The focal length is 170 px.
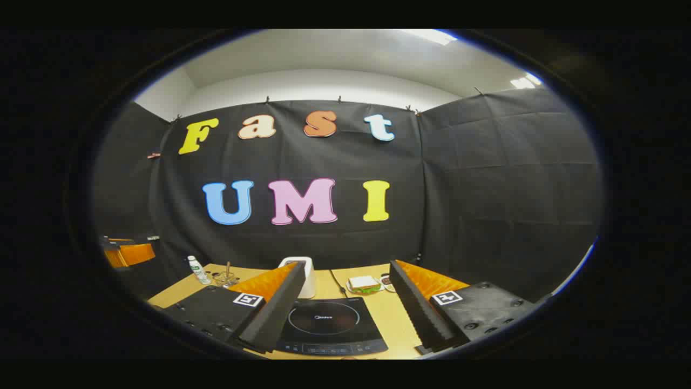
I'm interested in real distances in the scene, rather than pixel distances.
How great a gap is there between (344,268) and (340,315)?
485 mm

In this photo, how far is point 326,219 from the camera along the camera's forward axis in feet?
2.786

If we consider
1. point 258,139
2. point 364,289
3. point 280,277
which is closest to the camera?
point 280,277

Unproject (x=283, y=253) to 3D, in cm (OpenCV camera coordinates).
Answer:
(-34.7, 28.6, 82.4)

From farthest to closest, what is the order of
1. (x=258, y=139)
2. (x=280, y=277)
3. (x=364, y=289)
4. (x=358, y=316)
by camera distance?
(x=258, y=139) → (x=364, y=289) → (x=358, y=316) → (x=280, y=277)

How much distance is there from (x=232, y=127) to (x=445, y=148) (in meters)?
1.315

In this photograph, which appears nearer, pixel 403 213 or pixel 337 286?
pixel 337 286

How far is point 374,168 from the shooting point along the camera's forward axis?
34.68 inches

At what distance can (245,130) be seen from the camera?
0.724m

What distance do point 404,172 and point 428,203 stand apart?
0.268m

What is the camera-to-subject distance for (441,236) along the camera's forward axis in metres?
0.834

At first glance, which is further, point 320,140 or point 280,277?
point 320,140

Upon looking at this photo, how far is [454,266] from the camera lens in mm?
731

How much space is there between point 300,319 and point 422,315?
48.1 cm

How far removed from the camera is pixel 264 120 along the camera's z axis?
74.3cm

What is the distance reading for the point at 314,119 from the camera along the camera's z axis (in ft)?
2.627

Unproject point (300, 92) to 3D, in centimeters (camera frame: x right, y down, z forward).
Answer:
(-32.3, -92.8, 81.6)

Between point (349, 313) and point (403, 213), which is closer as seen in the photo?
point (349, 313)

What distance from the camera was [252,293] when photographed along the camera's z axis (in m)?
0.075

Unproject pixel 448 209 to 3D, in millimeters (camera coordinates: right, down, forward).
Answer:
(584, 12, 794)

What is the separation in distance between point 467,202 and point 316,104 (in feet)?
3.543

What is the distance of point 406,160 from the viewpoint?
2.983 feet

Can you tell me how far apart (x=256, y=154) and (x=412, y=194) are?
3.112ft
